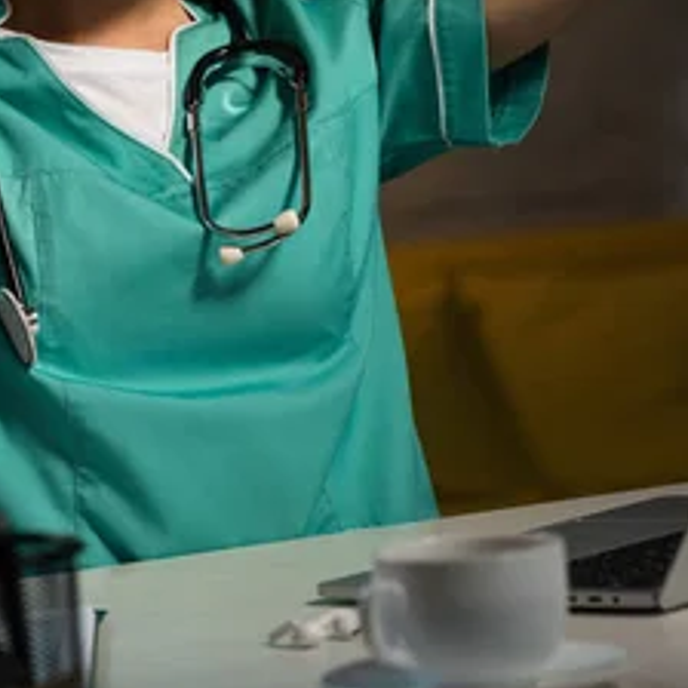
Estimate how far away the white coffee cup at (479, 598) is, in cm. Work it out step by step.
Opposite edges: (366, 607), (567, 607)
Actual span ~ 9.0 cm
Span in pixels = 567 - 366 = 201 px
Focal length ~ 4610 px
Distance from the camera = focal length * actual span / span in pixels = 4610 * 9.0 / 201 = 206.4 cm
